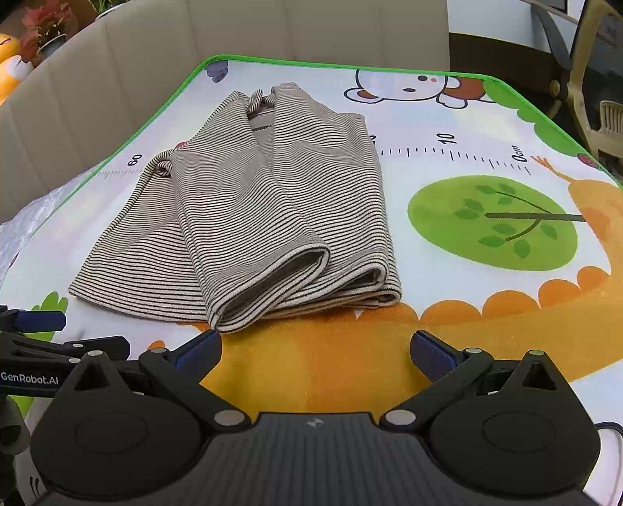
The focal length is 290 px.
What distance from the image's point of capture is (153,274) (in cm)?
22.2

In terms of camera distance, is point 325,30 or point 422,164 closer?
point 422,164

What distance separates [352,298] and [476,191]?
0.578 ft

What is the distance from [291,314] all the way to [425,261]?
0.10m

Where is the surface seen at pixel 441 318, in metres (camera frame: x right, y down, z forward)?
(0.077, 0.033, 0.162)

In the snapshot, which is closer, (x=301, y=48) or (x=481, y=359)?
(x=481, y=359)

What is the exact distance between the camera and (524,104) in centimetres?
35.8

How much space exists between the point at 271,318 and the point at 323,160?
0.17 m

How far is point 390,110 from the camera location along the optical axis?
394 millimetres

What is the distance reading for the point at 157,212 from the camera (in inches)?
11.50

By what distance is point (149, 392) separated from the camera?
0.238ft

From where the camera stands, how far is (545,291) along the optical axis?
0.490 feet

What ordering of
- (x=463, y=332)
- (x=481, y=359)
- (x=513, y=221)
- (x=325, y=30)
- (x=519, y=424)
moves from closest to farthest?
(x=519, y=424), (x=481, y=359), (x=463, y=332), (x=513, y=221), (x=325, y=30)

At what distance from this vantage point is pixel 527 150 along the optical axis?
0.966 feet

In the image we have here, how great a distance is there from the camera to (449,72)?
424mm

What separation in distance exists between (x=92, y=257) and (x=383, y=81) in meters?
0.54

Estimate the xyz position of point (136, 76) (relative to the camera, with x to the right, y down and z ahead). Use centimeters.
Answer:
(-37.3, -39.2, 41.3)

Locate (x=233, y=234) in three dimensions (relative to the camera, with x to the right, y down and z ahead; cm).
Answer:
(-6.6, -2.4, 22.5)

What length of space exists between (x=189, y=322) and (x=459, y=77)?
1.939ft

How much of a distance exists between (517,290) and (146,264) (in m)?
0.30

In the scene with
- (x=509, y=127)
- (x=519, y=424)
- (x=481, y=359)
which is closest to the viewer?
(x=519, y=424)

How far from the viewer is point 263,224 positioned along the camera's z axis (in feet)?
0.73

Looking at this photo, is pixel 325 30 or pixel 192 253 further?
pixel 325 30
